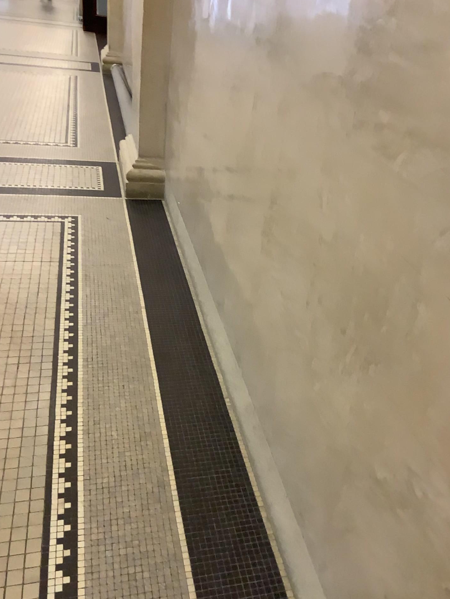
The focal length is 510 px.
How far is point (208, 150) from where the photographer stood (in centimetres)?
223

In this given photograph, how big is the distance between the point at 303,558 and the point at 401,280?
0.88 m

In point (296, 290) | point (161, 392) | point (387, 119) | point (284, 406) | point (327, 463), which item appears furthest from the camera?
point (161, 392)

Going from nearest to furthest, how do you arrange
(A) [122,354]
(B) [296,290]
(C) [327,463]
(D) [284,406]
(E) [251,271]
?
1. (C) [327,463]
2. (B) [296,290]
3. (D) [284,406]
4. (E) [251,271]
5. (A) [122,354]

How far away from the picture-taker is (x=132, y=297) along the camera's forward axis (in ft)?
8.70

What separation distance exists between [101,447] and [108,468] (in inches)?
3.9

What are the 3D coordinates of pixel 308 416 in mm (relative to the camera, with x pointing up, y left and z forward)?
(-302, -216, 1312)

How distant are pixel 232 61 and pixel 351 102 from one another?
95 centimetres

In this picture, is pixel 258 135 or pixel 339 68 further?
pixel 258 135

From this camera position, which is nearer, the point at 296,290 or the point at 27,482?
the point at 296,290

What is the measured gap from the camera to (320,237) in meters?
1.21

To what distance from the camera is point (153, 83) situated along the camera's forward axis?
3.35m

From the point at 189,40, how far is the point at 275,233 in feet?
5.14

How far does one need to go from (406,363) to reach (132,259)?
2288 mm

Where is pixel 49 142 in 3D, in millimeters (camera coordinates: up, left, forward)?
(1386, 1553, 4479)

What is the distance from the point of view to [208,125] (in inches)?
87.1

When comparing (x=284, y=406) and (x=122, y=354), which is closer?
(x=284, y=406)

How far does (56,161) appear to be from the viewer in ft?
13.4

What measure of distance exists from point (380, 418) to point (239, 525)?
0.85 meters

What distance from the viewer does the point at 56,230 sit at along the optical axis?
10.3 feet

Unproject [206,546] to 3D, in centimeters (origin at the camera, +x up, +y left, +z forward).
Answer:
(-76, 6, 156)

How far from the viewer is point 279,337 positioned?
1.49m

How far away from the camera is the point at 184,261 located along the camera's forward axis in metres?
2.85
